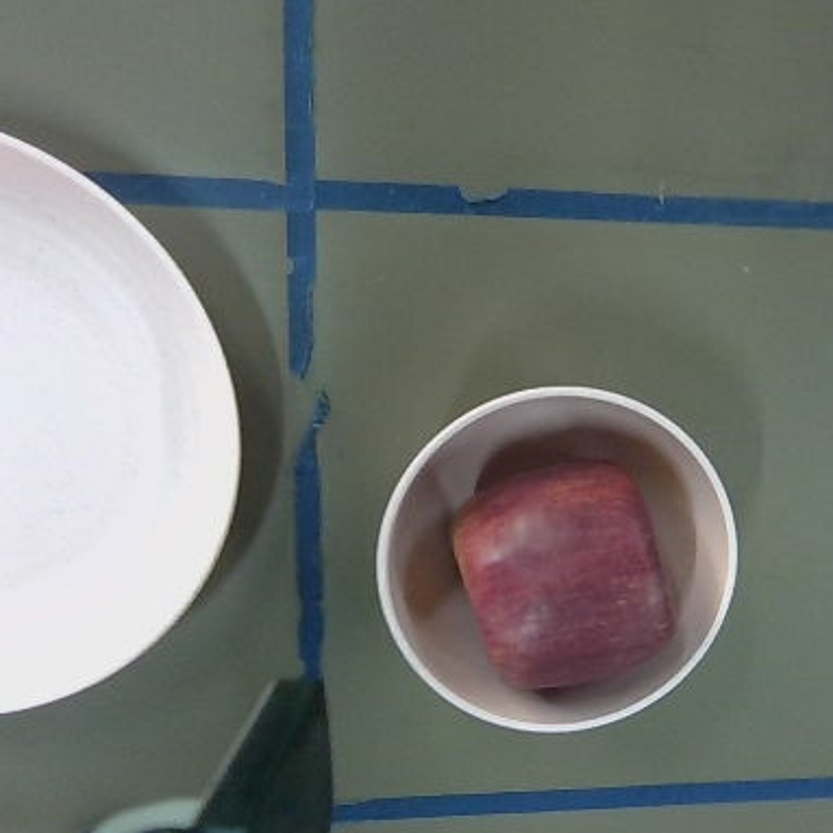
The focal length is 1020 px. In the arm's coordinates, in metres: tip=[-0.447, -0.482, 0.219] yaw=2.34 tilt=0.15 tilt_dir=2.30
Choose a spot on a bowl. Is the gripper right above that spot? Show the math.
Bowl: at (555, 423)
Where the gripper would land: (511, 447)
Error right in the image ~ 0.016 m
Error up in the image ~ 0.009 m
Image right, in the arm's axes = (cos(yaw), sin(yaw)) = (cos(2.34), sin(2.34)) = (-0.696, 0.718)
Image up, in the arm's axes = (-sin(yaw), cos(yaw)) = (-0.718, -0.696)
Move = error right * image right + error up * image up = 0.016 * (-0.696, 0.718) + 0.009 * (-0.718, -0.696) = (-0.018, 0.005) m
New position = tip + move = (-0.447, -0.482) + (-0.018, 0.005) = (-0.465, -0.477) m
Distance to move = sqrt((-0.018)**2 + 0.005**2) = 0.019 m
Lined up (within 0.02 m)? 0.019 < 0.02, so yes
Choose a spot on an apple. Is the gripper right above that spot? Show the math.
Apple: at (555, 553)
Where the gripper would land: (511, 447)
Error right in the image ~ 0.009 m
Error up in the image ~ -0.022 m
Image right, in the arm's axes = (cos(yaw), sin(yaw)) = (cos(2.34), sin(2.34)) = (-0.696, 0.718)
Image up, in the arm's axes = (-sin(yaw), cos(yaw)) = (-0.718, -0.696)
Move = error right * image right + error up * image up = 0.009 * (-0.696, 0.718) + (-0.022) * (-0.718, -0.696) = (0.010, 0.022) m
New position = tip + move = (-0.447, -0.482) + (0.010, 0.022) = (-0.437, -0.460) m
Distance to move = sqrt(0.010**2 + 0.022**2) = 0.024 m
Lined up (within 0.02 m)? 0.024 >= 0.02, so no
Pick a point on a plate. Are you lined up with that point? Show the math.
Plate: at (44, 427)
Where the gripper would land: (511, 447)
Error right in the image ~ -0.159 m
Error up in the image ~ 0.014 m
Image right, in the arm's axes = (cos(yaw), sin(yaw)) = (cos(2.34), sin(2.34)) = (-0.696, 0.718)
Image up, in the arm's axes = (-sin(yaw), cos(yaw)) = (-0.718, -0.696)
Move = error right * image right + error up * image up = -0.159 * (-0.696, 0.718) + 0.014 * (-0.718, -0.696) = (0.101, -0.124) m
New position = tip + move = (-0.447, -0.482) + (0.101, -0.124) = (-0.346, -0.606) m
Distance to move = sqrt(0.101**2 + (-0.124)**2) = 0.160 m
Lined up (within 0.02 m)? 0.160 >= 0.02, so no
